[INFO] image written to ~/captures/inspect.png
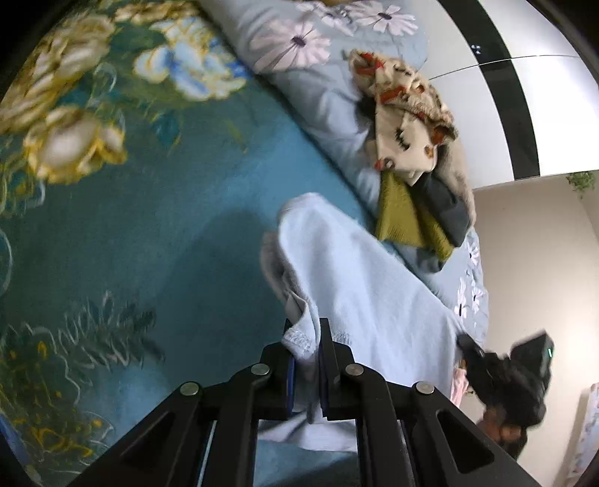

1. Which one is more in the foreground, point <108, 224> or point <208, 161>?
The nearer to the camera, of point <108, 224> and point <208, 161>, is point <108, 224>.
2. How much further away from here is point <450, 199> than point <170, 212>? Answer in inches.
The range offset of point <450, 199> beyond point <170, 212> is 7.6 in.
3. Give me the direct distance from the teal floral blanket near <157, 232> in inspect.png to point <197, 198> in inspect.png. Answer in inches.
A string stretched from the teal floral blanket near <157, 232> in inspect.png to point <197, 198> in inspect.png would measure 2.2 in.
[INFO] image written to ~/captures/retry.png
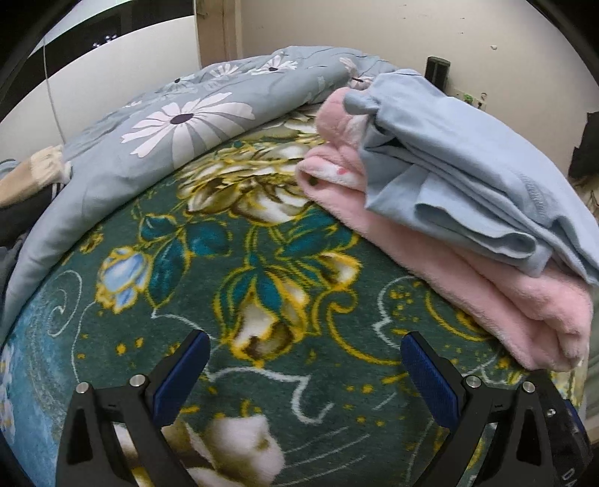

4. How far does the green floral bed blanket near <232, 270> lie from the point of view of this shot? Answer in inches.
The camera's distance to the green floral bed blanket near <232, 270> comes out to 6.5 in.
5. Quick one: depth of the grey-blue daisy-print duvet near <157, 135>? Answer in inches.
The estimated depth of the grey-blue daisy-print duvet near <157, 135> from the camera is 9.6 in.
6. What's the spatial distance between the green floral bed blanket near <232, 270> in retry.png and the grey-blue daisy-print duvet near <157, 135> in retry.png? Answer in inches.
The estimated distance from the grey-blue daisy-print duvet near <157, 135> in retry.png to the green floral bed blanket near <232, 270> in retry.png is 9.9 in.
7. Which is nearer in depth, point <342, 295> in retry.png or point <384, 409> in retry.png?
Comparing point <342, 295> in retry.png with point <384, 409> in retry.png, the nearer to the camera is point <384, 409> in retry.png.
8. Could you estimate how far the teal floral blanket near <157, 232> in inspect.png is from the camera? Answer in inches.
The teal floral blanket near <157, 232> in inspect.png lies at roughly 7.3 in from the camera.
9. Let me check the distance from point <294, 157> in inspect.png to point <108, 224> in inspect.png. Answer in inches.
The distance separating point <294, 157> in inspect.png and point <108, 224> in inspect.png is roughly 10.1 in.
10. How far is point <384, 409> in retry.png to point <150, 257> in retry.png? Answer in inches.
The Euclidean distance from point <384, 409> in retry.png to point <150, 257> in retry.png measures 8.4 in.
